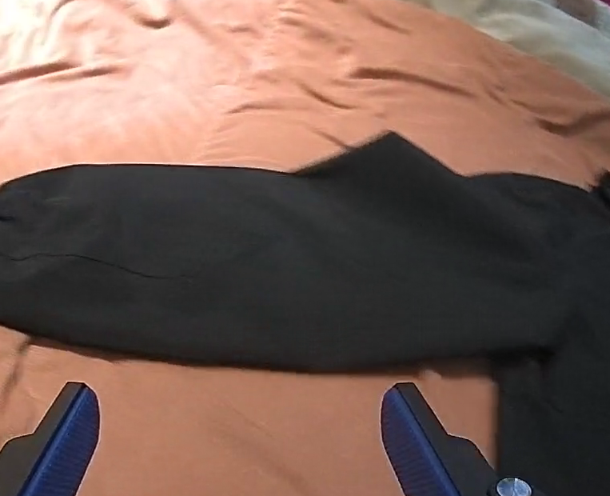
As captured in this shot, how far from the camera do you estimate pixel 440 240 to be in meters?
0.375

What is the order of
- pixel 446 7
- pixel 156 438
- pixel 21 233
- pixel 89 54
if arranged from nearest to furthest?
1. pixel 156 438
2. pixel 21 233
3. pixel 89 54
4. pixel 446 7

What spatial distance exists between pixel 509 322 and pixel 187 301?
0.220 metres

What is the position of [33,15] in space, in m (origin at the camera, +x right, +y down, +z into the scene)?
(-0.307, -0.278, 0.462)

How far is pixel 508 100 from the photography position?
692 millimetres

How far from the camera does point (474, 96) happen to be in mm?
665

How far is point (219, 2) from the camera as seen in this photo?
1.871 feet

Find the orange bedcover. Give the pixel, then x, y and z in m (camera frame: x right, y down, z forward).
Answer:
(151, 46), at (-0.170, -0.232, 0.507)

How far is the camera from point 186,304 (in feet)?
0.919

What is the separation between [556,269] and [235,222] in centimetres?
27.9

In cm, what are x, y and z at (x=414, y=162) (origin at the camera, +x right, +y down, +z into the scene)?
(9.4, -7.2, 40.5)

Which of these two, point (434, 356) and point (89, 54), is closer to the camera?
point (434, 356)

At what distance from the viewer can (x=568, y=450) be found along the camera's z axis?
270 millimetres

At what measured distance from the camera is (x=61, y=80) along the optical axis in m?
0.439

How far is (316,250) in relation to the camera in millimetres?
343

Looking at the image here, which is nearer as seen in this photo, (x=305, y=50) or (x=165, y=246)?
(x=165, y=246)

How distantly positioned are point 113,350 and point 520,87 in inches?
28.01

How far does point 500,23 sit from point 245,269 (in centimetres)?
85.9
